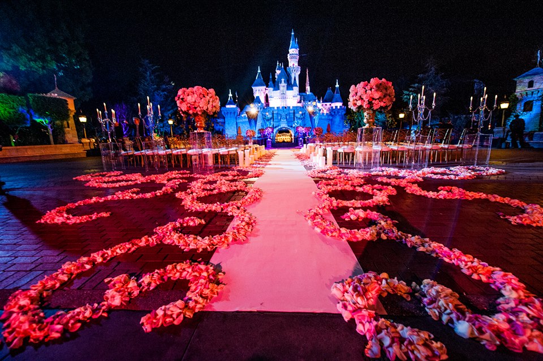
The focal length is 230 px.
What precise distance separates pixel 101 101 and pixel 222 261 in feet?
144

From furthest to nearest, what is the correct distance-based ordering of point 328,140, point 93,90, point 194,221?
point 93,90, point 328,140, point 194,221

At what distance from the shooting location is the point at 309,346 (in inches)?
57.0

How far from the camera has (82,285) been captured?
6.99 feet

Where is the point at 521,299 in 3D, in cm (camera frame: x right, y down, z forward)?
(191, 90, 172)

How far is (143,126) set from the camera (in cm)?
1523

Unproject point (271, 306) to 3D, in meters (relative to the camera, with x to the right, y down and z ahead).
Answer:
(0.00, 1.01, 1.81)

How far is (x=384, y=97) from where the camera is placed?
27.8ft

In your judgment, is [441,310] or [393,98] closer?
[441,310]

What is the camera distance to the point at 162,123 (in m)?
36.3

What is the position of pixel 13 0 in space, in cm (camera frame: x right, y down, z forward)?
(-2324, -1620, 2038)

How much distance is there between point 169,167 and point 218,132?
4265 centimetres

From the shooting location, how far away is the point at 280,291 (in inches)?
78.7

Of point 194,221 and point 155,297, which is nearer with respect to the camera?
point 155,297

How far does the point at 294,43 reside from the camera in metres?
59.8

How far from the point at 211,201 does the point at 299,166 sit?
235 inches

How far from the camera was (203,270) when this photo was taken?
2205mm

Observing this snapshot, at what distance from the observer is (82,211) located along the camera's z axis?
4.35m

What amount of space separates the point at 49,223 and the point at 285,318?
437cm

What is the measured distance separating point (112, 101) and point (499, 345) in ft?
149

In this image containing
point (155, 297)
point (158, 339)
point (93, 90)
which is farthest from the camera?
point (93, 90)

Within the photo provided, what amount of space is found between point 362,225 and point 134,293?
2.94 m
